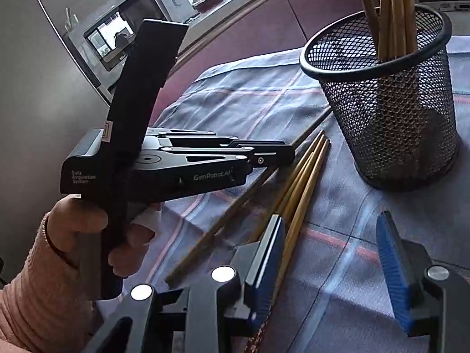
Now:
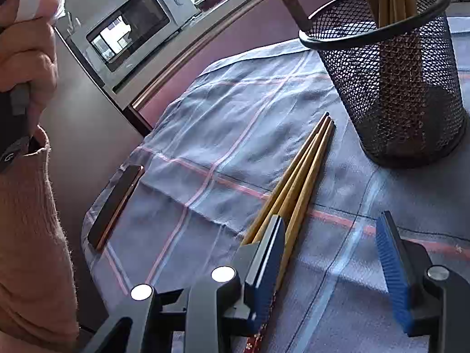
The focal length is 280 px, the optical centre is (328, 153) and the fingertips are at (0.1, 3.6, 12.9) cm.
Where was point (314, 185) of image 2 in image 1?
[309, 203]
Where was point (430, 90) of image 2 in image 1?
[425, 117]
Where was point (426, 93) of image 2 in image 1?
[421, 120]
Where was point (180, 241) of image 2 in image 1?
[175, 251]
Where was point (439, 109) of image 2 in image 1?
[433, 137]
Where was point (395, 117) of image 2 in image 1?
[390, 142]
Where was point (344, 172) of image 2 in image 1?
[339, 192]
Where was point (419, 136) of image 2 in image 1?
[413, 161]
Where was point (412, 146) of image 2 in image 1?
[406, 170]
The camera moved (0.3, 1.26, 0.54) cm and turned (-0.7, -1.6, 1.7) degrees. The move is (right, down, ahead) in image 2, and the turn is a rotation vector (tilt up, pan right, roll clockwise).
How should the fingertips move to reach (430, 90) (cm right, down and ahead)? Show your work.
Same point in image 1: (425, 117)
Lens distortion: too large to triangulate
Depth by eye ≈ 14.1 cm
Right of the camera ≈ 5.5 cm
Down from the camera ≈ -3.4 cm
From the fingertips = (right, down, depth) - fingertips = (5.5, -3.4, 14.1) - (0.1, 3.6, 12.9) = (5.4, -7.0, 1.2) cm
Between the fingers? no
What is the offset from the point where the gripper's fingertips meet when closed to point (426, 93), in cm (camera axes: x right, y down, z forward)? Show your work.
Same point in image 1: (421, 120)
Lens distortion: too large to triangulate
Depth by eye ≈ 14.2 cm
Right of the camera ≈ 5.3 cm
Down from the camera ≈ -3.3 cm
From the fingertips = (right, down, depth) - fingertips = (5.3, -3.3, 14.2) - (0.1, 3.6, 12.9) = (5.2, -6.9, 1.3) cm
Between the fingers? no
